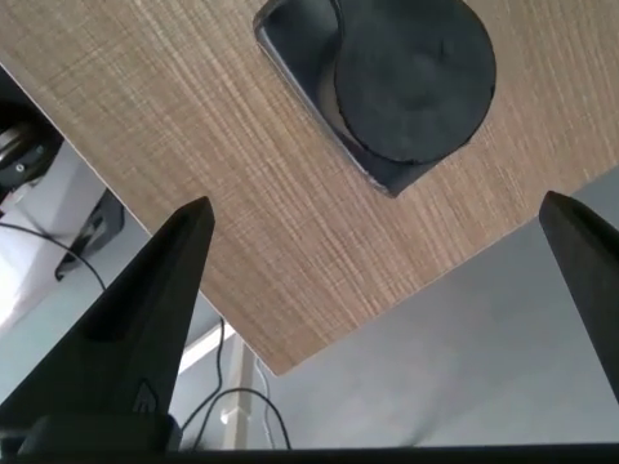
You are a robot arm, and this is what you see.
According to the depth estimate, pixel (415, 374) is 4.1 ft from the camera.
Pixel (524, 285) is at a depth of 3.9 ft.
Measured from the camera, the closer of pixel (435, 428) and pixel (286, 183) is pixel (286, 183).
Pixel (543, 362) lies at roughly 4.3 ft from the camera.
